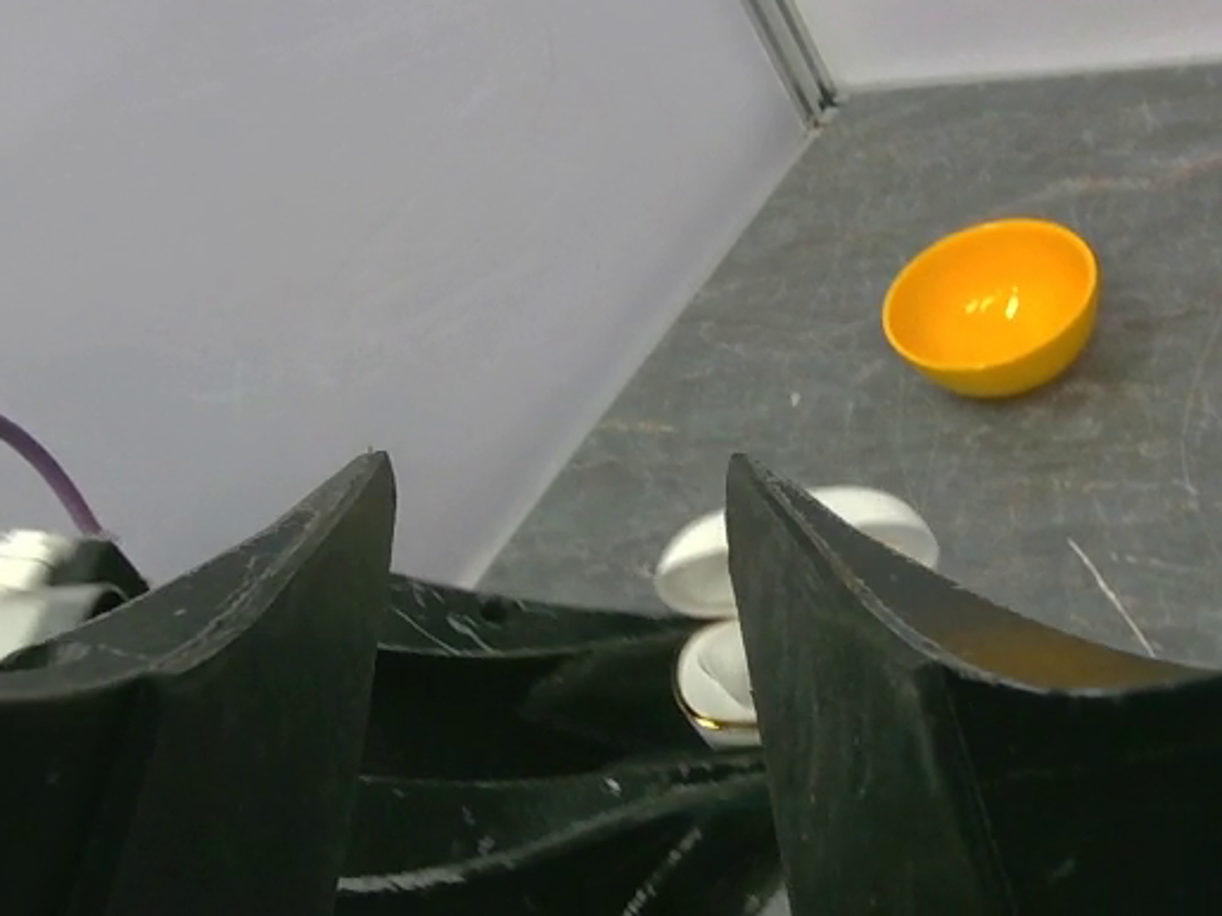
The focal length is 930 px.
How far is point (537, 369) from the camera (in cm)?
76.2
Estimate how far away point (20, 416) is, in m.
0.542
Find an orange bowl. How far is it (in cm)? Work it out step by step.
Position in the image: (990, 312)
Edges: (883, 308), (1095, 308)
Span in pixels = 1095 - 883 = 212 px
Real span: about 11.0 cm
Distance = focal length * real span / span in pixels = 930 * 11.0 / 212 = 48.3 cm
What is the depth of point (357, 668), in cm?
12.0
